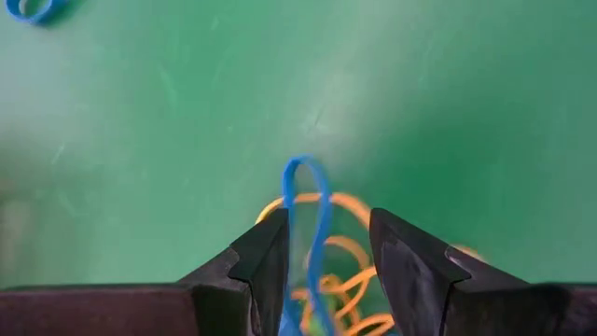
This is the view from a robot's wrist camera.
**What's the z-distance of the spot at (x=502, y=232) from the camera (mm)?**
114 mm

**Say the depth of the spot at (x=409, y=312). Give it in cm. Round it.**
8 cm

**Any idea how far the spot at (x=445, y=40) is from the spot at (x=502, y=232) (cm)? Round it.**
8 cm

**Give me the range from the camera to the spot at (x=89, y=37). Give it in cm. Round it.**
16 cm

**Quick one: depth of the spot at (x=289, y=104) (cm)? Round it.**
13 cm

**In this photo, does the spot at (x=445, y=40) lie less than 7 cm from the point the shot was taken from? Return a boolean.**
False

